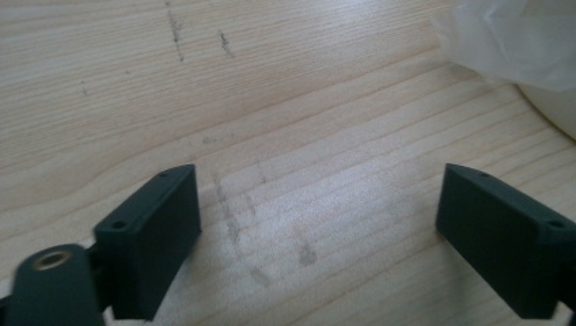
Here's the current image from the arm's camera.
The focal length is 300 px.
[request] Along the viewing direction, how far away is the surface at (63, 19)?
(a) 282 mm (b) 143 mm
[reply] b
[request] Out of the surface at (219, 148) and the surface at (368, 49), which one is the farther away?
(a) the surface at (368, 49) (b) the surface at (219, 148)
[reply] a
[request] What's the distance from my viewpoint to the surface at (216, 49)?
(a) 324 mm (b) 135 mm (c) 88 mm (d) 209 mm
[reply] b
